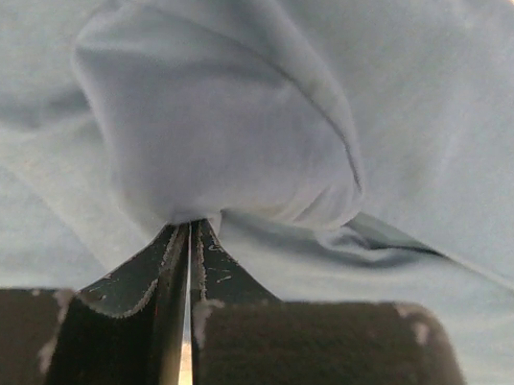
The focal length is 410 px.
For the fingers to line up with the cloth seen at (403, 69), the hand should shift 0.088 meters right.
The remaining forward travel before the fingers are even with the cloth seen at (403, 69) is 0.063 meters.
